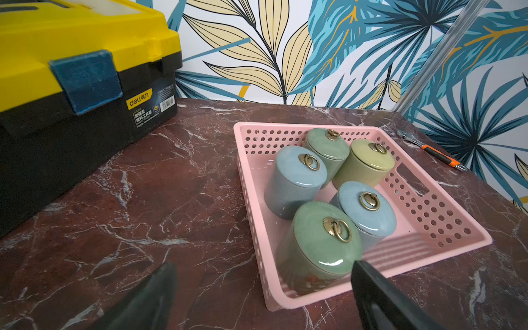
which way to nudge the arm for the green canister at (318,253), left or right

The green canister at (318,253)? right.

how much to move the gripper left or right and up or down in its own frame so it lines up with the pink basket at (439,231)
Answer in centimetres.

In the gripper's frame, pointing the fingers straight at the pink basket at (439,231) calls for a shift of 30.2 cm to the right and 15.3 cm down.

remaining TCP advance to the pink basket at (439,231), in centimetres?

17.2 cm from the fingertips.

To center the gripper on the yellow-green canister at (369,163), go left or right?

right

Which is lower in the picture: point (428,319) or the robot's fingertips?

In the picture, point (428,319) appears lower than the robot's fingertips.

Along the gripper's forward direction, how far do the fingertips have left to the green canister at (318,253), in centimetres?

Approximately 6.6 cm.

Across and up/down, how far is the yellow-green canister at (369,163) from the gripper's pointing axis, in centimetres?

The gripper should go 18.1 cm to the right and 5.3 cm down.

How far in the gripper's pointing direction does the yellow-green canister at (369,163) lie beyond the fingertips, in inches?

Estimated 8.6 in.

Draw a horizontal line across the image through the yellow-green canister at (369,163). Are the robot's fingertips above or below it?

In the image, the robot's fingertips are below the yellow-green canister at (369,163).

